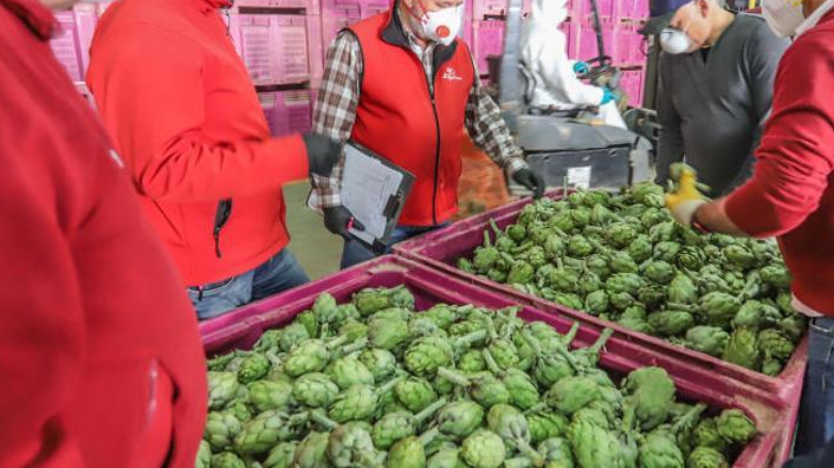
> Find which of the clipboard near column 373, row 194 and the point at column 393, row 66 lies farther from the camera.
point at column 393, row 66
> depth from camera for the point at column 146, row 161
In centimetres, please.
152.4
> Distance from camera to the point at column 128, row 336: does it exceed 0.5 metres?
yep
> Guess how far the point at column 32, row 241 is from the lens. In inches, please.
29.6
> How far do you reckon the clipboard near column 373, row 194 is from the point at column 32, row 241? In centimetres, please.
120.2
